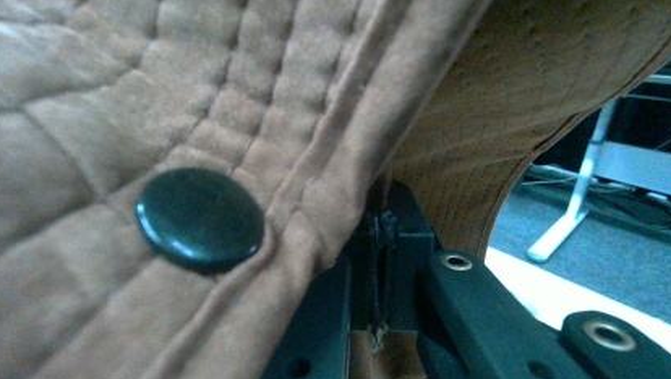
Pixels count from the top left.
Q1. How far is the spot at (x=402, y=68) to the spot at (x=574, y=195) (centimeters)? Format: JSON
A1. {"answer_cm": 177.7}

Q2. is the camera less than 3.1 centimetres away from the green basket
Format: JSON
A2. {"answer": null}

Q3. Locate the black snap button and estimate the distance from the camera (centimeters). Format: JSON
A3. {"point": [200, 217], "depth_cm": 5.3}

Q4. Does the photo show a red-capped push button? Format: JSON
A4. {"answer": false}

